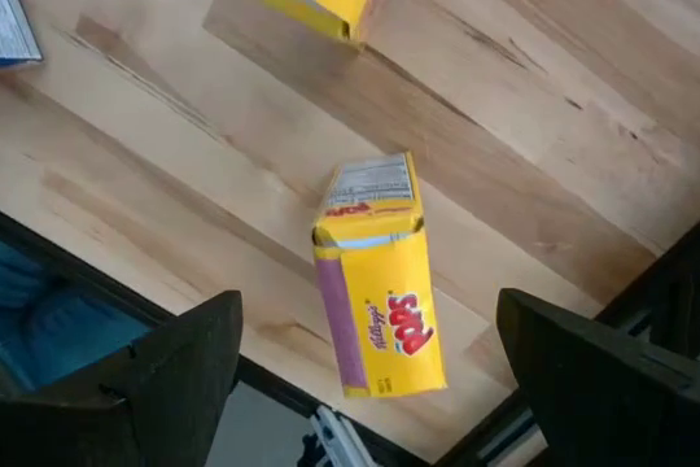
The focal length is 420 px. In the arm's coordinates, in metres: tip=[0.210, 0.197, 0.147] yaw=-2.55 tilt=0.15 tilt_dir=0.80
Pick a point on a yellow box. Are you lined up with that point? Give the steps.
Yellow box: at (368, 232)
Spot straight below the gripper: (380, 252)
Offset right in the picture: about -0.005 m
Offset up in the picture: about 0.006 m
Picture right, in the arm's axes = (cos(yaw), sin(yaw)) = (cos(-2.55), sin(-2.55)) = (-0.830, -0.558)
Picture up, in the arm's axes = (-sin(yaw), cos(yaw)) = (0.558, -0.830)
Move = offset right * picture right + offset up * picture up = -0.005 * (-0.830, -0.558) + 0.006 * (0.558, -0.830) = (0.007, -0.002) m
Target = tip + move = (0.210, 0.197) + (0.007, -0.002) = (0.217, 0.195) m
Length of the move = sqrt(0.007^2 + (-0.002)^2) = 0.007 m
Lined up (within 0.02 m)? 0.007 < 0.02, so yes
